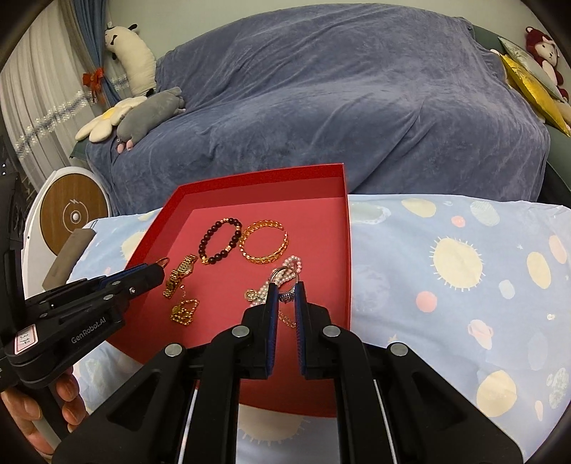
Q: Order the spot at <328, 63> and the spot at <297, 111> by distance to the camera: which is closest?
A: spot at <297, 111>
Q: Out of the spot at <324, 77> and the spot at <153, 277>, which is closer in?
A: spot at <153, 277>
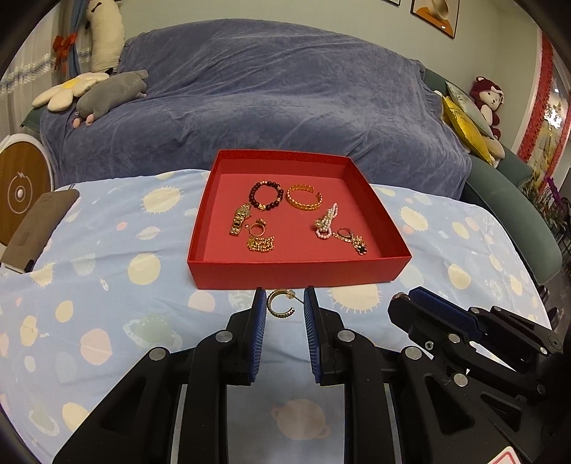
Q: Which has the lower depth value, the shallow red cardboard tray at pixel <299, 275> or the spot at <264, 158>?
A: shallow red cardboard tray at pixel <299, 275>
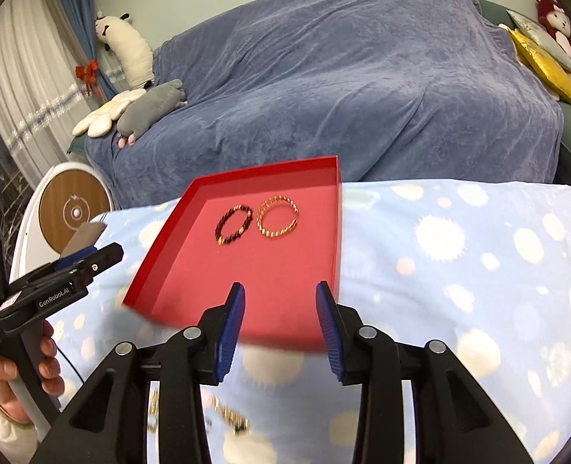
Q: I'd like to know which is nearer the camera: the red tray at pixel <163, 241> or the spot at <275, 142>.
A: red tray at pixel <163, 241>
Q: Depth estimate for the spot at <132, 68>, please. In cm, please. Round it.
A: 116
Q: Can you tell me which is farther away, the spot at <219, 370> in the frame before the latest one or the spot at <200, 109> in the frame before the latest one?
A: spot at <200, 109> in the frame before the latest one
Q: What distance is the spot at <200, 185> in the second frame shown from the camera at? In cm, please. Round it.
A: 35
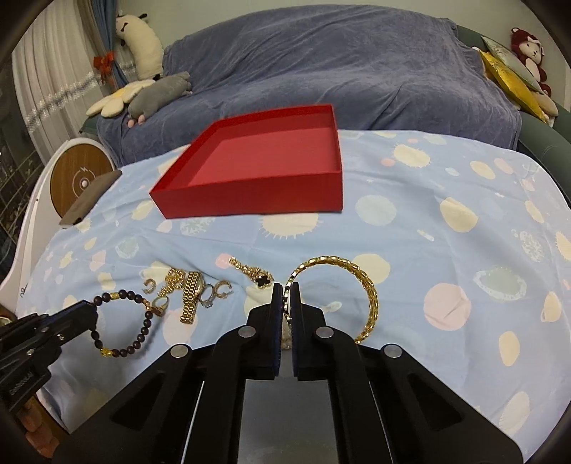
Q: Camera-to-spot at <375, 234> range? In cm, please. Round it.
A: 21
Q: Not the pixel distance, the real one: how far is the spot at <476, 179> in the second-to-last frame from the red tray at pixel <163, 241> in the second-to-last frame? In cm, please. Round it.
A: 87
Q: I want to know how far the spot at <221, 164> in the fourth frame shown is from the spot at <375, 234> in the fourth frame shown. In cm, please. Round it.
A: 27
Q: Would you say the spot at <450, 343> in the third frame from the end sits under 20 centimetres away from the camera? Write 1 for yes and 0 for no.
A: 1
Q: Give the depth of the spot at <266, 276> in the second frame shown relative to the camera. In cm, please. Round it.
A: 22
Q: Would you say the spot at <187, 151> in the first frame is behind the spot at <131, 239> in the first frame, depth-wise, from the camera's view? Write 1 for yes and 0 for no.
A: 1
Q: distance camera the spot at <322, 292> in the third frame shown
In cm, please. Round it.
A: 11
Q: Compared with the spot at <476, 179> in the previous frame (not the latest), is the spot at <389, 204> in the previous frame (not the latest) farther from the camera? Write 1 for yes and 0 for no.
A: 0
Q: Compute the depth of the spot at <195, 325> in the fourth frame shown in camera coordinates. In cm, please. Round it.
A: 17
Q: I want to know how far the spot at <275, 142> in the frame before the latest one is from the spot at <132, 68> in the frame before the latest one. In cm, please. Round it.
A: 148
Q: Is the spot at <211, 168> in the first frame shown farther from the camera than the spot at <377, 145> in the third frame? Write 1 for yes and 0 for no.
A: 1
